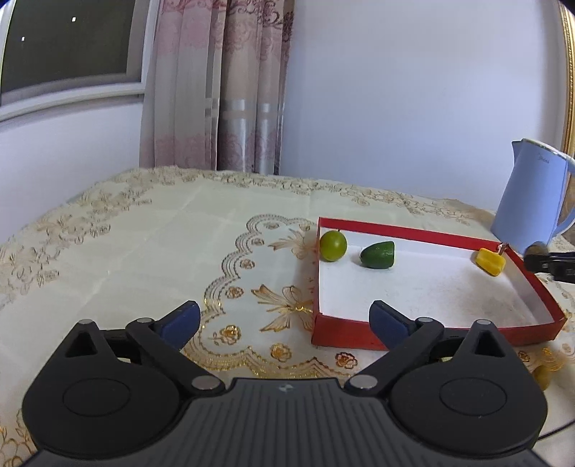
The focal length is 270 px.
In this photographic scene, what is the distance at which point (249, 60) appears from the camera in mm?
764

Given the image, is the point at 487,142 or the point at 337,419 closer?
the point at 337,419

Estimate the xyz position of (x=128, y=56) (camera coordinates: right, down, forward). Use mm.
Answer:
(-542, -630, 652)

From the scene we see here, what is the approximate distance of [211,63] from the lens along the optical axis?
2.332ft

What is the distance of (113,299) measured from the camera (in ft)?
0.73

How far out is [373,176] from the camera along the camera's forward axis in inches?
46.54

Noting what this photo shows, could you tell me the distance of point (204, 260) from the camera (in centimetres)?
30.0

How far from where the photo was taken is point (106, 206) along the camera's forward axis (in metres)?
0.41

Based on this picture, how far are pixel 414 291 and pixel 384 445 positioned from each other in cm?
26.6

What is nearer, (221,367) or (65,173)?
(221,367)

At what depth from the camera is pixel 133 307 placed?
0.22 metres

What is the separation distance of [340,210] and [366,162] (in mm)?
819

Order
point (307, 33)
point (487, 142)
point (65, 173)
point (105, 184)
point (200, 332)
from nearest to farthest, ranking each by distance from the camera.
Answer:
point (200, 332)
point (105, 184)
point (65, 173)
point (487, 142)
point (307, 33)

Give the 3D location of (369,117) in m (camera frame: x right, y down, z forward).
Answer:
(0.379, -0.546, 1.079)

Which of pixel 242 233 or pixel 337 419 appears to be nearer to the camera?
pixel 337 419

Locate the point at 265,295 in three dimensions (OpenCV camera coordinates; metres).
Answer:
(-0.020, 0.055, 0.257)

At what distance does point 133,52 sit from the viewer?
654 mm

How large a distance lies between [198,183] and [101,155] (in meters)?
0.50

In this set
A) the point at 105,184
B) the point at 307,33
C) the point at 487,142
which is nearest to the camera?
the point at 105,184

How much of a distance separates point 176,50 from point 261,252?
0.74m

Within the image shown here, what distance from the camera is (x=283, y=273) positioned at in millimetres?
292

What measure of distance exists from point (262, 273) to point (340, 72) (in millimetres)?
1138

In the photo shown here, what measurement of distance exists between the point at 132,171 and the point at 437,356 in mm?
713
